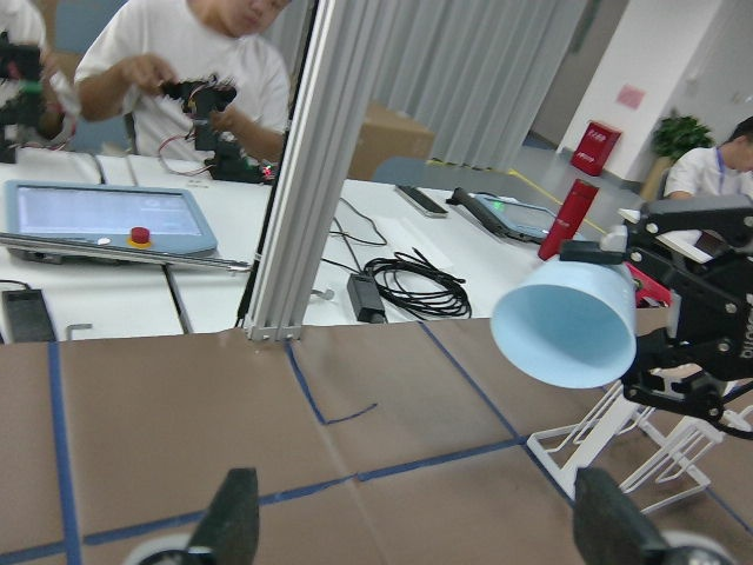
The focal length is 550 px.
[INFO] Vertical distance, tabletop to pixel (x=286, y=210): 18.4 centimeters
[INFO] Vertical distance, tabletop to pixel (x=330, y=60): 33.9 centimeters
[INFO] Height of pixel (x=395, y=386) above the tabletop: 0.0 centimeters
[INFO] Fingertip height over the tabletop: 31.8 centimeters
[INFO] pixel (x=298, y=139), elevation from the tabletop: 25.9 centimeters
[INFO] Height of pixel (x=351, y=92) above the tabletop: 31.5 centimeters
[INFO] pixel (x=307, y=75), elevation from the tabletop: 31.7 centimeters
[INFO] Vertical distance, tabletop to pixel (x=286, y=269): 11.0 centimeters
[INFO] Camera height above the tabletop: 44.0 centimeters
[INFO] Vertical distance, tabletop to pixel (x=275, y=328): 2.4 centimeters
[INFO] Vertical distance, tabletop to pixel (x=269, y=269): 10.8 centimeters
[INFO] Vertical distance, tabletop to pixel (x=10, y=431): 0.0 centimeters
